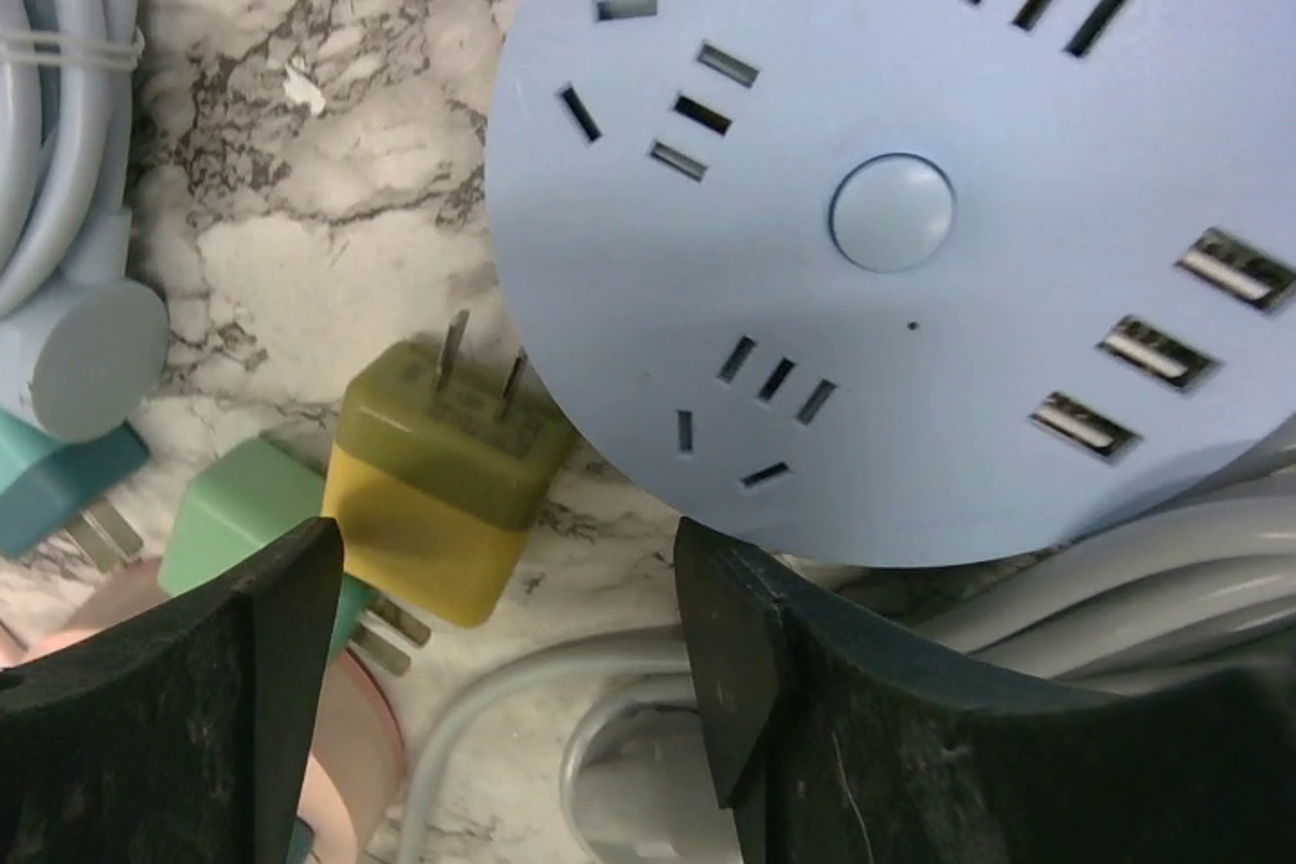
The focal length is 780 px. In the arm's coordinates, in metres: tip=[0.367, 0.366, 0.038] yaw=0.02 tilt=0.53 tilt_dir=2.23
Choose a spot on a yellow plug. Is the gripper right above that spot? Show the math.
Yellow plug: at (452, 445)
Where the gripper would land: (509, 533)
Error right in the image ≈ -0.009 m
Error up in the image ≈ 0.020 m
Image right, in the arm's axes = (cos(yaw), sin(yaw)) = (cos(0.02), sin(0.02)) = (1.000, 0.020)
Image up, in the arm's axes = (-sin(yaw), cos(yaw)) = (-0.020, 1.000)
Move = error right × image right + error up × image up = -0.009 × (1.000, 0.020) + 0.020 × (-0.020, 1.000) = (-0.009, 0.020) m
Target = tip + move = (0.367, 0.366) + (-0.009, 0.020) = (0.358, 0.386) m
Length of the move = √((-0.009)² + 0.020²) = 0.022 m
Lined up (within 0.02 m)? 0.022 ≥ 0.02, so no
